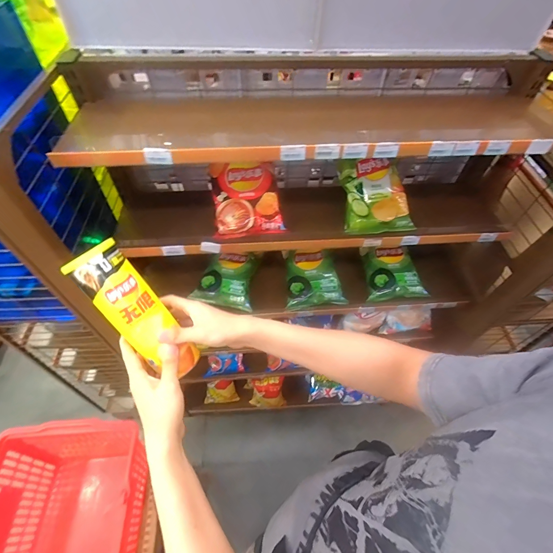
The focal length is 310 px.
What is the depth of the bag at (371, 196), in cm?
72.1
